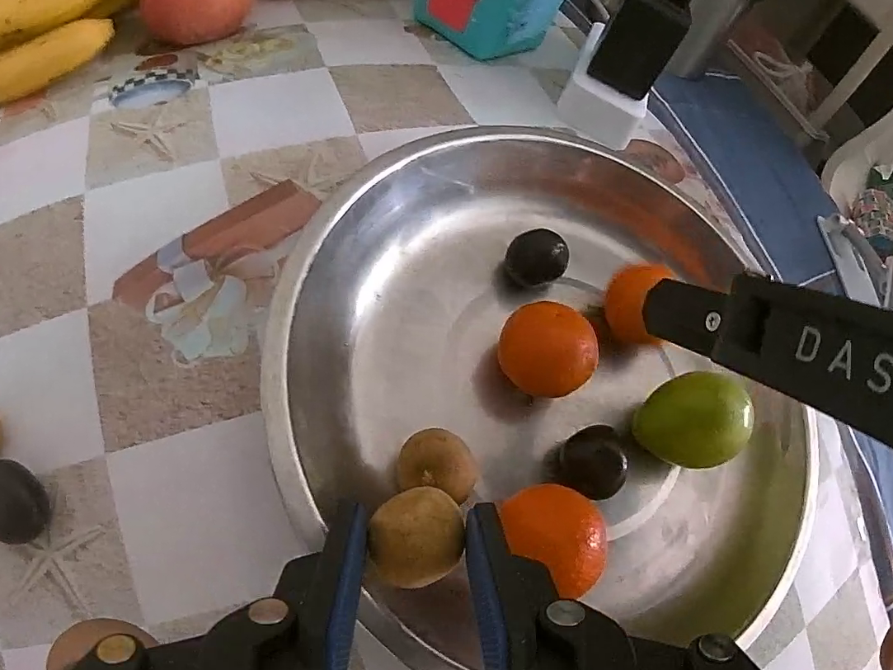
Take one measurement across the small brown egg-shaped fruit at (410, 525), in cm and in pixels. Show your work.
True size ≈ 2.3 cm
Opposite edges: (397, 495), (435, 580)
Size in the image = √((435 − 397)² + (580 − 495)²) = 93 px
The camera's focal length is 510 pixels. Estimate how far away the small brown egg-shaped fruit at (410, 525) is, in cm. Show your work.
Distance from the camera = focal length × true size ÷ size in the image = 510 × 2.3 ÷ 93 = 12.6 cm
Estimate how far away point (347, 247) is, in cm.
17.3
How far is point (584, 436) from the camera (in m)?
0.174
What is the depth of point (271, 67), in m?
0.234
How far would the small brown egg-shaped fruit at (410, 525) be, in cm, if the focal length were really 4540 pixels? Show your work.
Distance from the camera = focal length × true size ÷ size in the image = 4540 × 2.3 ÷ 93 = 112.3 cm
